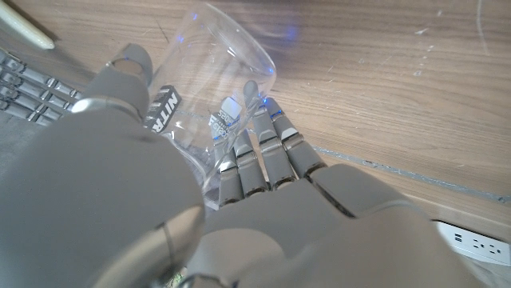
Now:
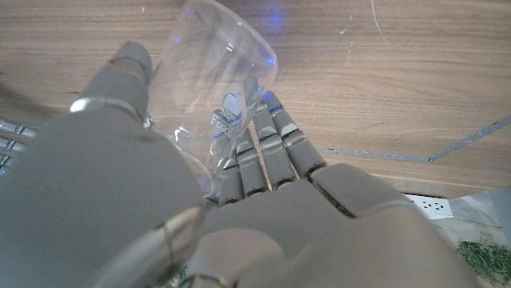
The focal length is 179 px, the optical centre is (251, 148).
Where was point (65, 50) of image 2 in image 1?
[108, 23]
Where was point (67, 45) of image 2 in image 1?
[110, 18]
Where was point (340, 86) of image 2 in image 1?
[399, 98]
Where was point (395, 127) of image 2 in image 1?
[463, 155]
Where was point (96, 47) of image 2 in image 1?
[135, 23]
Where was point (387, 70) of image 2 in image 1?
[475, 87]
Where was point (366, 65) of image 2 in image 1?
[443, 77]
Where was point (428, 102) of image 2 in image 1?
out of view
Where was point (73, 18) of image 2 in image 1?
out of view
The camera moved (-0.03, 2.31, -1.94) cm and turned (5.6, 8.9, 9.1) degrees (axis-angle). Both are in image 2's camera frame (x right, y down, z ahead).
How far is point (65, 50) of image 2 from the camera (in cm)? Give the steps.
Match in image 1: (108, 23)
Lens distortion: small, but non-square pixels can throw off triangulation
Depth by eye ≈ 23.4 cm
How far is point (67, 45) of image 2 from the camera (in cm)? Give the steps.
Match in image 1: (110, 18)
Lens distortion: small, but non-square pixels can throw off triangulation
Depth by eye ≈ 22.8 cm
